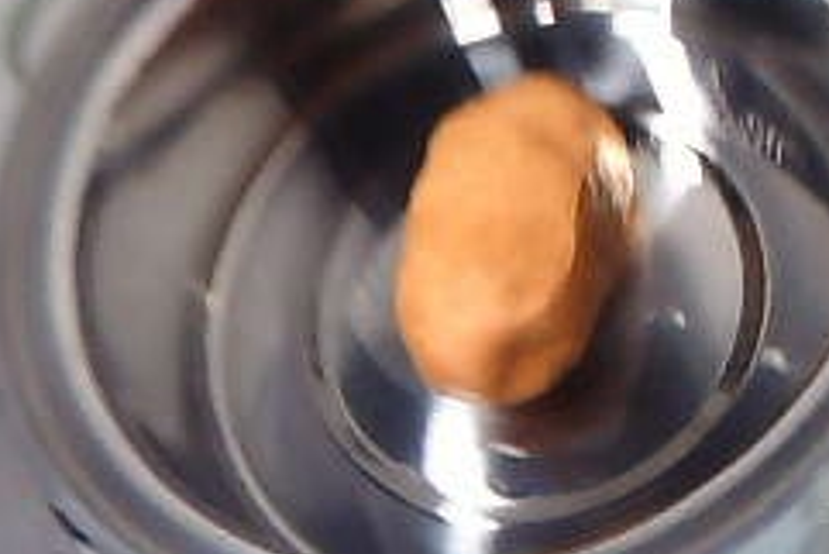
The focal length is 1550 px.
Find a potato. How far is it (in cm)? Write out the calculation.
Pixel: (514, 235)
Edges: (463, 401), (570, 81)
Size in the image = sqrt((570 - 463)^2 + (401 - 81)^2) = 337 px
Real size: about 8.9 cm
Distance from the camera = focal length * real size / size in the image = 1550 * 8.9 / 337 = 40.9 cm
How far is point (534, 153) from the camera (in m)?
0.39
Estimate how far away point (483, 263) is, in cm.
38.3
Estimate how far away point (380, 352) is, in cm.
47.0
